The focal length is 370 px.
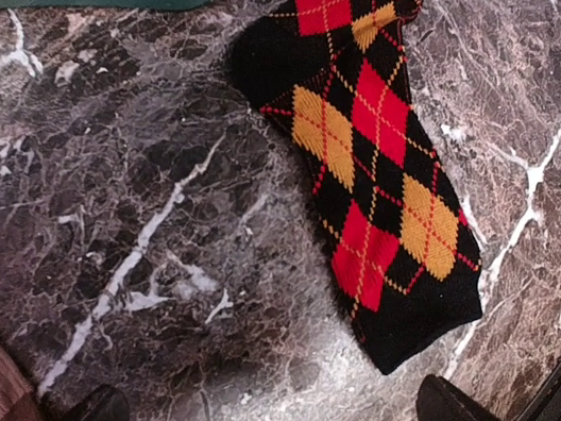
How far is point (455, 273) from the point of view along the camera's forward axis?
16.7cm

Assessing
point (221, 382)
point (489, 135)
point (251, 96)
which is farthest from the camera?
point (489, 135)

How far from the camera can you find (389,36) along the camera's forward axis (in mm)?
167

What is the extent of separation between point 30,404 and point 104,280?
0.260 feet

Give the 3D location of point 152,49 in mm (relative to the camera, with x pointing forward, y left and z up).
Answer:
(176, 69, 87)

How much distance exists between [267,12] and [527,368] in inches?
10.56

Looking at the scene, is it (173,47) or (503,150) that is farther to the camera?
(503,150)

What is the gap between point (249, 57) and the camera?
0.577 ft

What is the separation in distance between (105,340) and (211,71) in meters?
0.14

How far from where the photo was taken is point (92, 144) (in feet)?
0.54

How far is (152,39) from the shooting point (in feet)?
0.58

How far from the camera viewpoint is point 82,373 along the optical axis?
5.76 inches

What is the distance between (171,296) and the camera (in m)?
0.16

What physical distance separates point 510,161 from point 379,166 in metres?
0.10

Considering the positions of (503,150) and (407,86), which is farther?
(503,150)

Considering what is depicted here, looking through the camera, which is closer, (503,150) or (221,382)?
(221,382)

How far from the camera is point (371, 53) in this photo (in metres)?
0.17

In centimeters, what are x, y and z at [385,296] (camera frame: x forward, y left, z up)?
(16.6, -5.0, -4.0)

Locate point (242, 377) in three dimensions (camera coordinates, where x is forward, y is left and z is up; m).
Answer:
(0.158, 0.017, -0.078)

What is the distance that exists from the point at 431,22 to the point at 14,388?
1.070ft

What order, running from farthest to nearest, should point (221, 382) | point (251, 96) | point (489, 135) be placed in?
point (489, 135) → point (251, 96) → point (221, 382)

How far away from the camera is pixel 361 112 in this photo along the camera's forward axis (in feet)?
0.59

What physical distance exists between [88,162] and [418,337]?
0.18m
